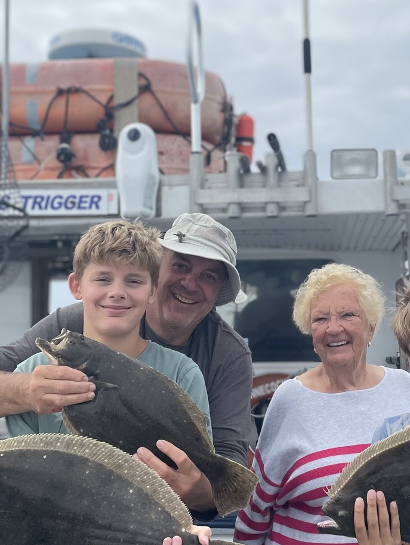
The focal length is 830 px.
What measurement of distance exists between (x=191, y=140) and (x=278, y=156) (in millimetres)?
666

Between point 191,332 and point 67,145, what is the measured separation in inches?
166

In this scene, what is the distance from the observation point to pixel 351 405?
279cm

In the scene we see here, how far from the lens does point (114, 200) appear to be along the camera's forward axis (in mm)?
6093

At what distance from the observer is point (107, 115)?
6.77m

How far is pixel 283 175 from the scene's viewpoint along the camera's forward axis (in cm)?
588

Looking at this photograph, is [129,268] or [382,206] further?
[382,206]

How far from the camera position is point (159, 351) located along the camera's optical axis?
2471 millimetres

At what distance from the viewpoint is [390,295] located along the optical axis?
276 inches

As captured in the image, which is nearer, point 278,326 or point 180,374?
point 180,374

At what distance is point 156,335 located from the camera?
9.50ft

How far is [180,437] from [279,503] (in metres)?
0.77

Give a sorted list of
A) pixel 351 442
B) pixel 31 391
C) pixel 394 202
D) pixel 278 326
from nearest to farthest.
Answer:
pixel 31 391, pixel 351 442, pixel 394 202, pixel 278 326

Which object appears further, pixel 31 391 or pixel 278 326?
pixel 278 326

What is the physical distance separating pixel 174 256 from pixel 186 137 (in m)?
4.32

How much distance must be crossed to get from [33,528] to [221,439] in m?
0.74

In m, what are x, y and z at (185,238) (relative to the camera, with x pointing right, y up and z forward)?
(-0.06, 0.11, 2.76)

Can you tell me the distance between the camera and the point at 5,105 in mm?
6488

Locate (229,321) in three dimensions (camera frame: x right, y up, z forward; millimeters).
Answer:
(207, -397, 6840)

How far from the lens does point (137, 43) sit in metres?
7.71

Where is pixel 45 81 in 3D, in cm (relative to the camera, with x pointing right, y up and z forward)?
(-132, 159, 694)

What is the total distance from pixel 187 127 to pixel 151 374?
16.3ft

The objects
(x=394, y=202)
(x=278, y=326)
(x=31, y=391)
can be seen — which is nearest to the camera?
(x=31, y=391)
